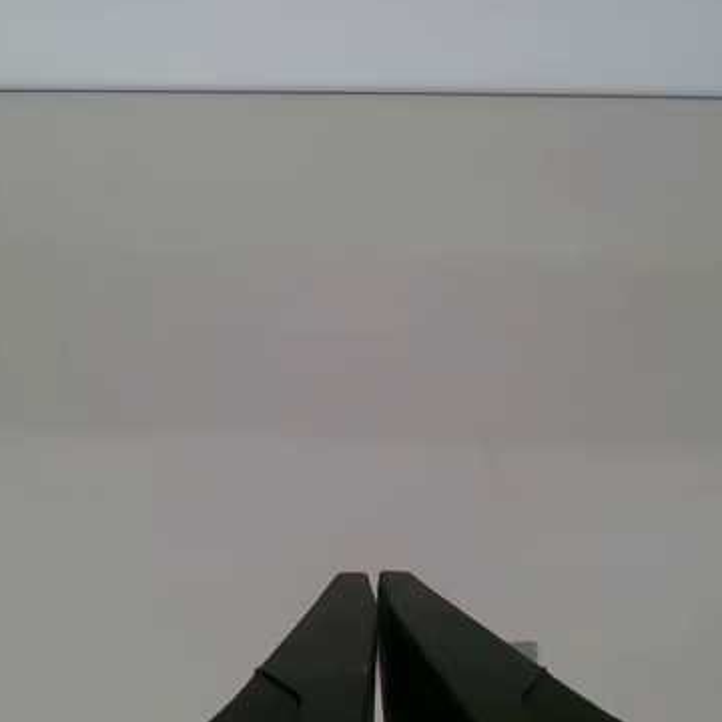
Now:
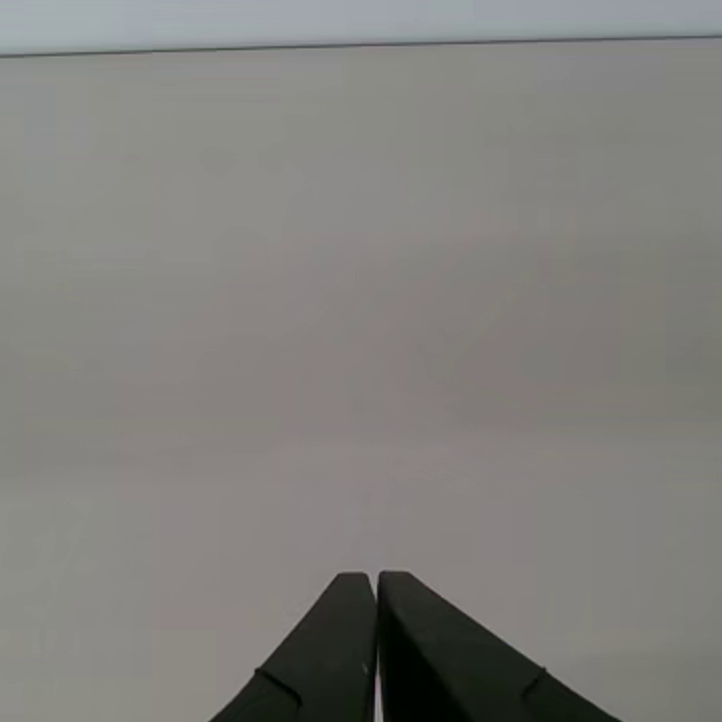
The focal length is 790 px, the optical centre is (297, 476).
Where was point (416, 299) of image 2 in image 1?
[573, 341]
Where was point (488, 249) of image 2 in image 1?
[651, 297]
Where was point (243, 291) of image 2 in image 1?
[406, 319]
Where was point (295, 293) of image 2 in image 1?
[456, 325]
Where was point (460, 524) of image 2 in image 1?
[598, 566]
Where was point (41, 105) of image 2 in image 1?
[230, 127]
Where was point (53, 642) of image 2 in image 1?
[204, 630]
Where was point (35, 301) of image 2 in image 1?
[211, 312]
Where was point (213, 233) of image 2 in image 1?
[381, 261]
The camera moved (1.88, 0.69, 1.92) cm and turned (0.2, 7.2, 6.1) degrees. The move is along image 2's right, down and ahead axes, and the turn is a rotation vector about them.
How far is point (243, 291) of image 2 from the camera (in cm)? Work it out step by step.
Match in image 1: (406, 319)
Lens distortion: small
Corrected for the turn = (406, 319) rotated by (-0.2, -7.2, -6.1) degrees = (289, 318)
Disparity in x = 289 - 243 = 46 px
Pixels from centre = 289 - 297 = -8 px
Depth = (focal length * move right - pixels from centre * move ahead) / disparity = (790 * 1.88 - (-8) * 1.92) / 46 = (1485.2 - (-15.36)) / 46 = 1500.56 / 46 = 32.6 cm
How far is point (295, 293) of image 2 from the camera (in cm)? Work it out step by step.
Match in image 1: (456, 325)
Lens distortion: small
Corrected for the turn = (456, 325) rotated by (-0.2, -7.2, -6.1) degrees = (338, 320)
Disparity in x = 338 - 295 = 43 px
Pixels from centre = 338 - 297 = 41 px
Depth = (focal length * move right - pixels from centre * move ahead) / disparity = (790 * 1.88 - 41 * 1.92) / 43 = (1485.2 - 78.72) / 43 = 1406.48 / 43 = 32.7 cm
